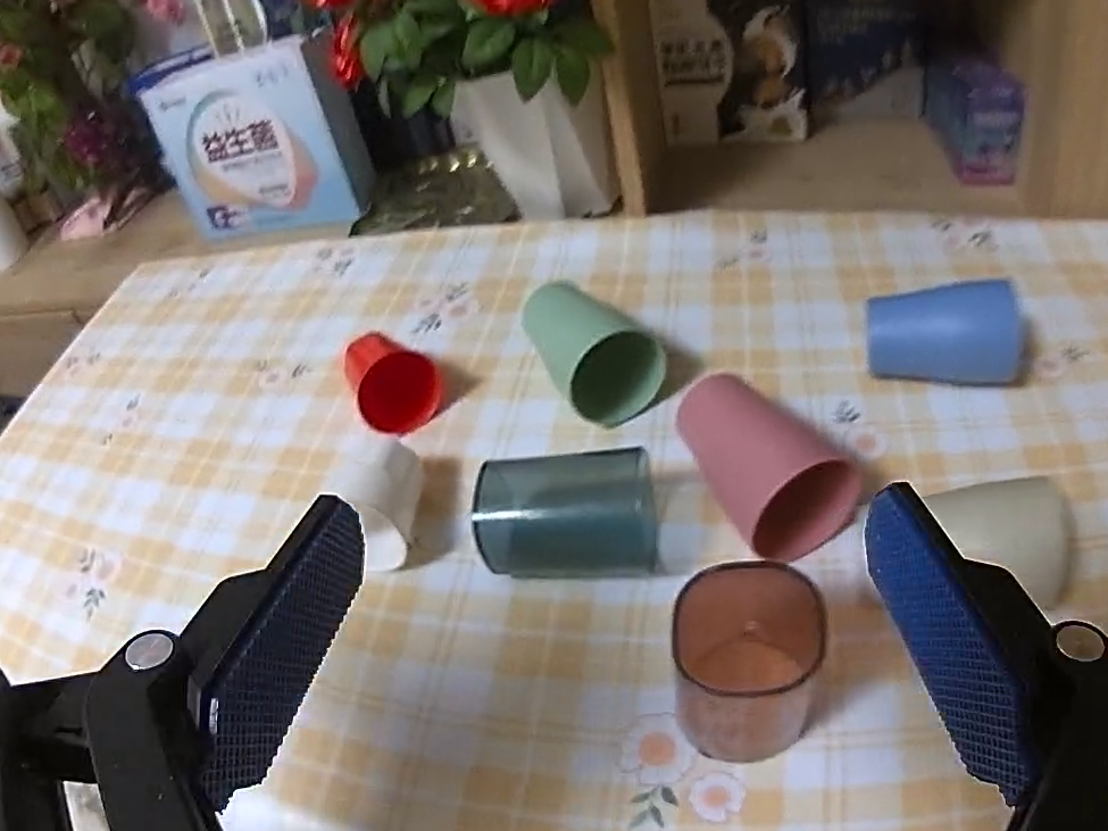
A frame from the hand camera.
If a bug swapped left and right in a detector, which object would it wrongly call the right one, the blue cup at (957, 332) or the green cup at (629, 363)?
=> The green cup.
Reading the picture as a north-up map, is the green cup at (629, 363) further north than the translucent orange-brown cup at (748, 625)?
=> Yes.
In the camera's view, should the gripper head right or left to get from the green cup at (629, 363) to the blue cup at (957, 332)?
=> Right.
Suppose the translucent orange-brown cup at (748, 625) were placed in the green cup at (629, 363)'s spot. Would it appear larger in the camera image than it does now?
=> No.
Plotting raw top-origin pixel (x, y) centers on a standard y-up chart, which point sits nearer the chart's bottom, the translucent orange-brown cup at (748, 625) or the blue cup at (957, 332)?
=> The blue cup.
